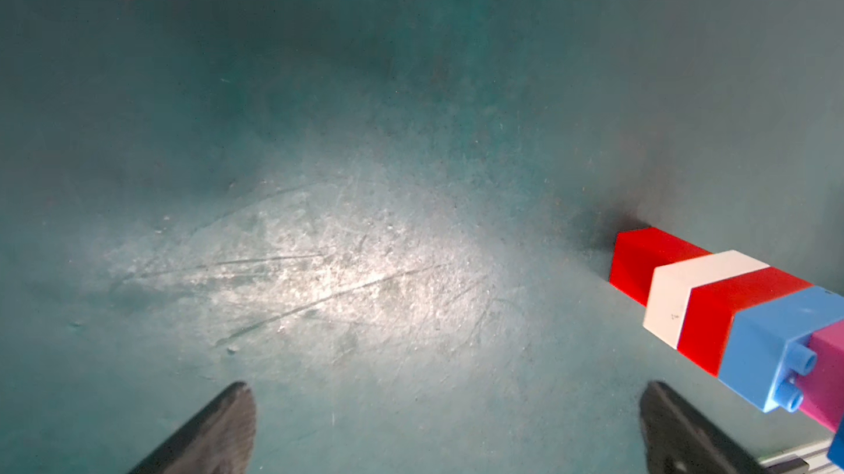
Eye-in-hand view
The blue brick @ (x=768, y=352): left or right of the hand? right
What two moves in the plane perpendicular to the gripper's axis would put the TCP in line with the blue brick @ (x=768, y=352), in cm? 12.6 right, then 3.4 down
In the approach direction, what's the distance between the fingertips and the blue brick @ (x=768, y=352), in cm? 4.8
